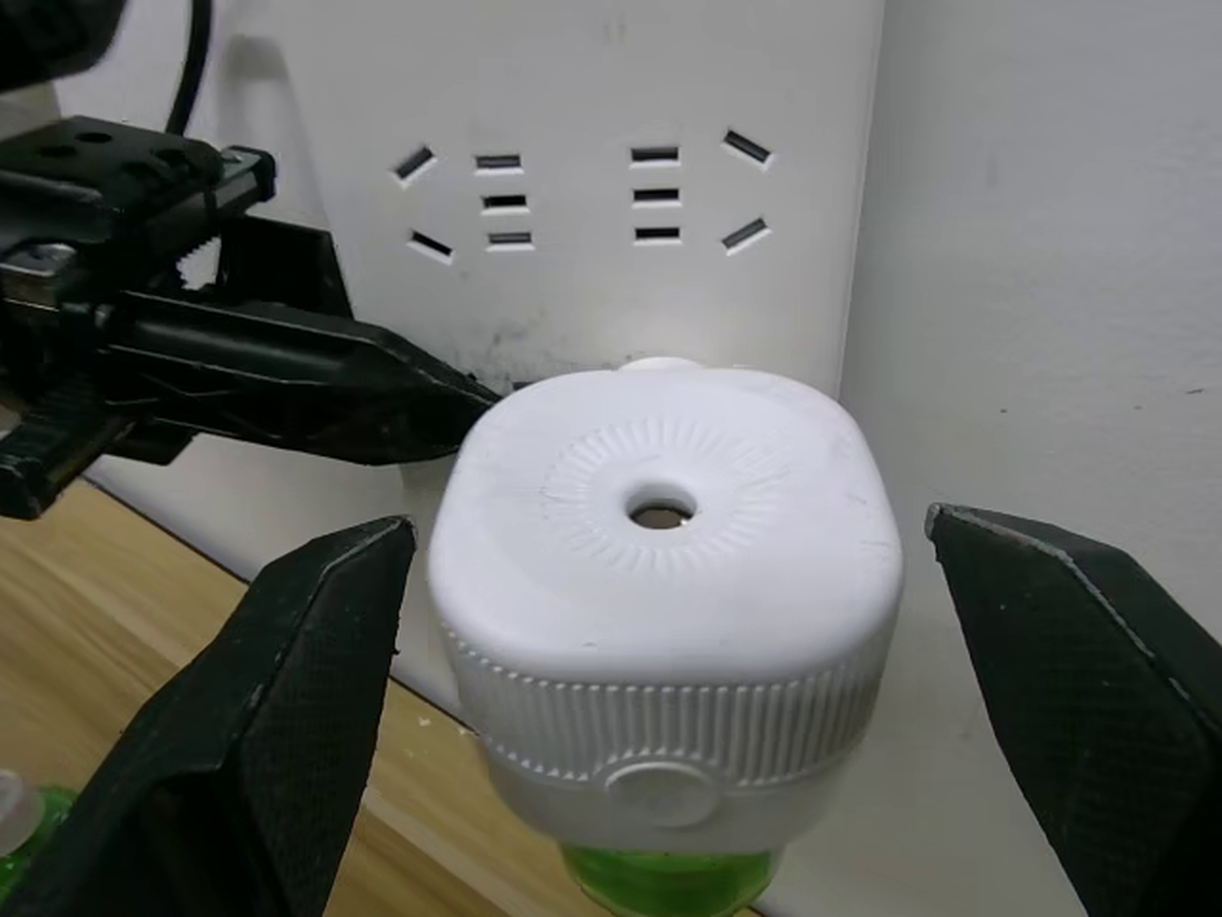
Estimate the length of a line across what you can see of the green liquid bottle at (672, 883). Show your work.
Actual size ≈ 3.4 cm
Edges: (576, 880), (767, 887)
Size in the image = √((767 − 576)² + (887 − 880)²) = 191 px
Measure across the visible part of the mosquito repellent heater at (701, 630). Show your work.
Actual size ≈ 5.5 cm
Edges: (459, 693), (903, 579)
Size in the image = √((903 − 459)² + (693 − 579)²) = 458 px
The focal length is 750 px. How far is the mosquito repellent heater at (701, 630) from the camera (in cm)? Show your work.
Depth = focal length × actual size ÷ size in the image = 750 × 5.5 ÷ 458 = 9.0 cm
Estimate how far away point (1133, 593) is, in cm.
7.0
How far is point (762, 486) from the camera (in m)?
0.099
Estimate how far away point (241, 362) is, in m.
0.132
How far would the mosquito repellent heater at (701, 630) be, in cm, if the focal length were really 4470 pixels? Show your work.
Depth = focal length × actual size ÷ size in the image = 4470 × 5.5 ÷ 458 = 53.7 cm
